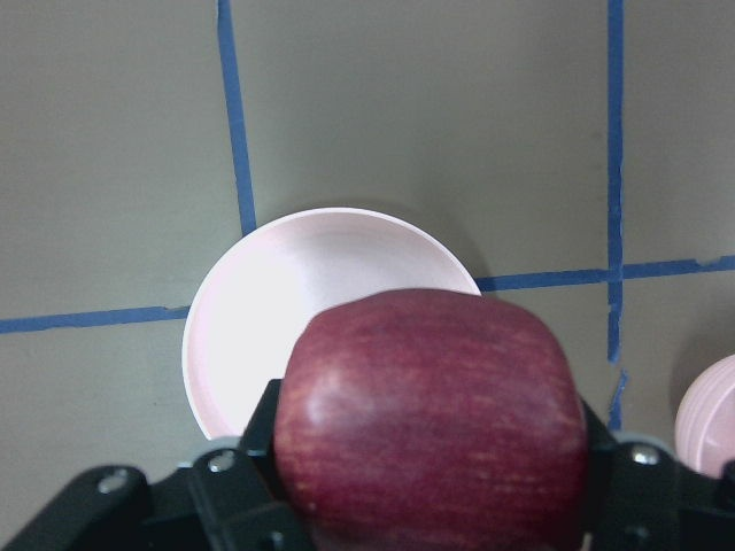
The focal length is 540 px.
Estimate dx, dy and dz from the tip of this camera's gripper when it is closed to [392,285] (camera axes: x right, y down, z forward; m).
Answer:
(-0.001, -0.031, 0.194)

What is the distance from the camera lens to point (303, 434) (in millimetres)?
119

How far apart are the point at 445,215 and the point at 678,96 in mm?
164

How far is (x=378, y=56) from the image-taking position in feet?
1.095

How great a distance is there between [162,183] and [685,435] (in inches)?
14.60

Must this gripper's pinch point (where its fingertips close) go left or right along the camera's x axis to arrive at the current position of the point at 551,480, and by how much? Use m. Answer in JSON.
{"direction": "right", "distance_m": 0.022}

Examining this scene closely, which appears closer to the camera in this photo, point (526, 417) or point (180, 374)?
point (526, 417)

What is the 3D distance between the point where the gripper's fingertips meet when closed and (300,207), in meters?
0.215

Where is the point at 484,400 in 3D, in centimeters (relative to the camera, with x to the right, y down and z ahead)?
(2.3, 2.7, 11.4)

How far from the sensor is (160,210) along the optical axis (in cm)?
34.8

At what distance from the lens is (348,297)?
1.165 ft

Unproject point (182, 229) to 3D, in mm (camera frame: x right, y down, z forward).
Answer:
(-127, -29, 350)

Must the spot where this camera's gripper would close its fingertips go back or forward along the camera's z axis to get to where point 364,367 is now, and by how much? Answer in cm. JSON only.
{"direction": "back", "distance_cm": 4.0}

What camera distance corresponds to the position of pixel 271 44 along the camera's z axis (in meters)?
0.332

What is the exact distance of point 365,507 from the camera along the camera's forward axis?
0.359 ft

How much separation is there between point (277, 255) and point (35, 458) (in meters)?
0.230

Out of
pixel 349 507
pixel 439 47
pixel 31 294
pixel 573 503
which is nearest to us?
pixel 573 503

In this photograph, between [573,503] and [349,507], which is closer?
[573,503]

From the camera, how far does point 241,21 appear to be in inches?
12.95

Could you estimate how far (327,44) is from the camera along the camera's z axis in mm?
332

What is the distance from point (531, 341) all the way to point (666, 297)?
11.12 inches

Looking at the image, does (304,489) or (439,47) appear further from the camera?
(439,47)

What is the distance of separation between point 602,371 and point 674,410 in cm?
6.1

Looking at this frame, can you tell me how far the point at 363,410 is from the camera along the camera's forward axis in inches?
4.52

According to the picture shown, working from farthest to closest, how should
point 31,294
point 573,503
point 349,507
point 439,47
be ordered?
point 31,294
point 439,47
point 349,507
point 573,503

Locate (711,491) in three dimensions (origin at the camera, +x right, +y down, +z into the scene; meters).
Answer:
(0.060, 0.039, 0.096)

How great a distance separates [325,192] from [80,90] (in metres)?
0.165
